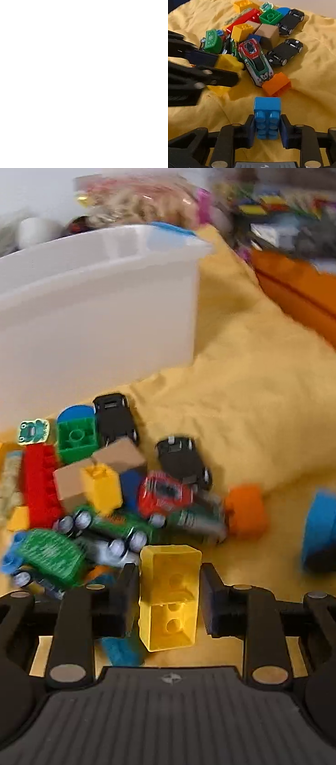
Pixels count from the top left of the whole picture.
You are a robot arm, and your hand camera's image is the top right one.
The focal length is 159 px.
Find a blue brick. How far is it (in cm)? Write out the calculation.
Position in the image: (267, 118)
Edges: (254, 118), (279, 119)
Span in the image = √((279 - 254)² + (119 - 118)²) = 25 px
Real span ≈ 2.0 cm
Distance from the camera = focal length × real span / span in the image = 159 × 2.0 / 25 = 12.7 cm
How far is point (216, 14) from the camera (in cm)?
31.6
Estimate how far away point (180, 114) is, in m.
0.188
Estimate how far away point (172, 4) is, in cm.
46.4
